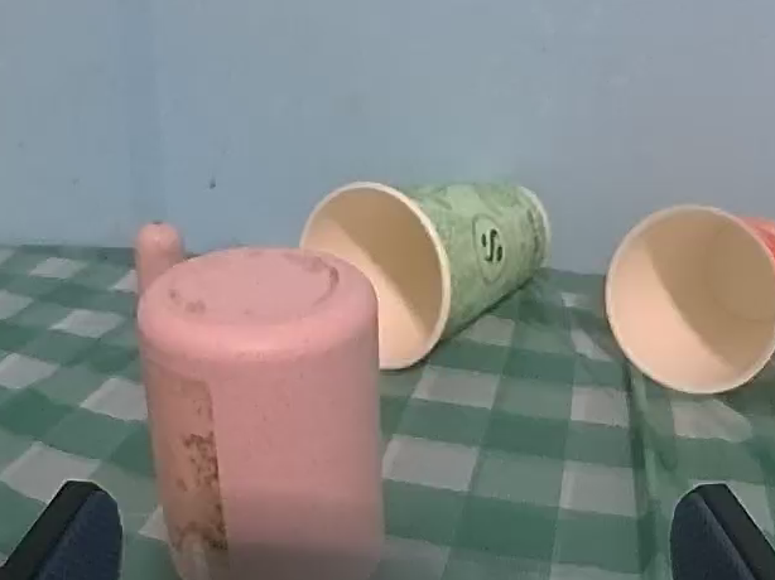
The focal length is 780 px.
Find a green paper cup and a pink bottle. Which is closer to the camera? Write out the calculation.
Green paper cup: pixel (441, 252), depth: about 32.3 cm
Pink bottle: pixel (258, 343), depth: about 18.8 cm
Compare the depths: 18.8 < 32.3
Answer: pink bottle
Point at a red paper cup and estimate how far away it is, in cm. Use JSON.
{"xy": [699, 286], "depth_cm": 36.3}
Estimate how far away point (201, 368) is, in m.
0.188
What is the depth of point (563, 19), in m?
0.411
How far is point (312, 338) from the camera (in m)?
0.193
